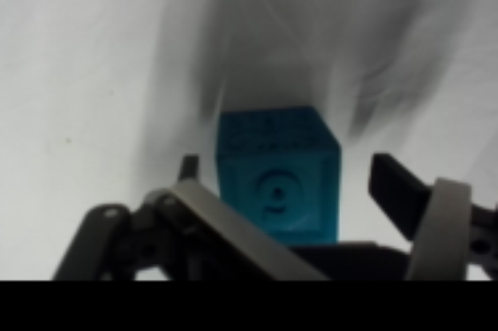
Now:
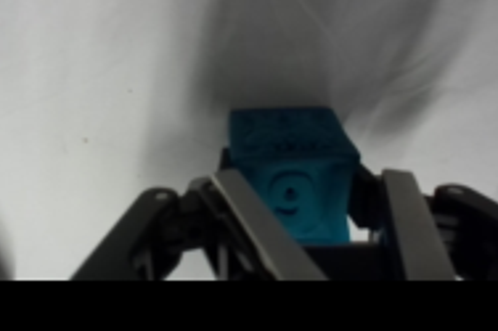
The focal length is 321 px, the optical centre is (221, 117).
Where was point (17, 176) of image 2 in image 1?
[4, 174]
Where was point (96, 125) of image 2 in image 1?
[86, 126]
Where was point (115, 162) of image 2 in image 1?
[104, 163]
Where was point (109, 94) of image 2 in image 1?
[101, 95]
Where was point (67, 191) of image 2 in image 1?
[55, 191]
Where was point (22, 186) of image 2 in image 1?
[9, 185]
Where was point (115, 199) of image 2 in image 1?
[102, 200]
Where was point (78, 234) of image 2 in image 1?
[64, 234]
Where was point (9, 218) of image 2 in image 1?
out of view
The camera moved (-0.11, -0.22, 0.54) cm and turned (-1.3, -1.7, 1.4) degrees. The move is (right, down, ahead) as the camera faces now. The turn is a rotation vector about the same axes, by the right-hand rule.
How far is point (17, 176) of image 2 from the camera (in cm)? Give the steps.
Same point in image 1: (4, 174)
Lens distortion: small
With the camera's turn undone = (4, 174) rotated by (1.3, 1.7, -1.4) degrees = (20, 171)
Parallax in y = 171 - 176 = -5 px, too small to triangulate
Estimated depth ~ 20.5 cm
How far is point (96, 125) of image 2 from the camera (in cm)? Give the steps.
Same point in image 1: (86, 126)
Lens distortion: small
With the camera's turn undone = (86, 126) rotated by (1.3, 1.7, -1.4) degrees = (97, 122)
Parallax in y = 122 - 125 = -3 px, too small to triangulate
Estimated depth ~ 18.7 cm
